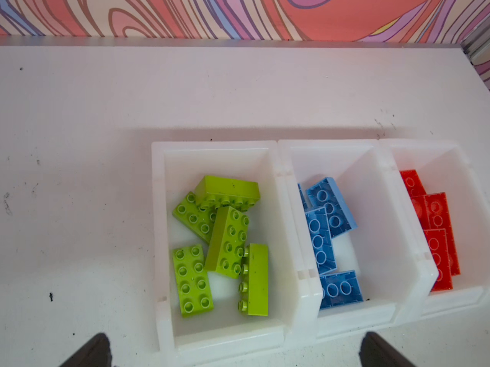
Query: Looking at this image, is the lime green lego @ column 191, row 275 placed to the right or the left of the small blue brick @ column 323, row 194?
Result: Left.
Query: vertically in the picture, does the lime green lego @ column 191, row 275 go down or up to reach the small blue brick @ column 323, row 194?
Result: Up.
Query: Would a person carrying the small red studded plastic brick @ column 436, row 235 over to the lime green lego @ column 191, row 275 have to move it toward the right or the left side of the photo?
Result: Left.
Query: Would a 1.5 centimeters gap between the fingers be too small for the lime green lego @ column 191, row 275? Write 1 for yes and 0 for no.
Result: 1
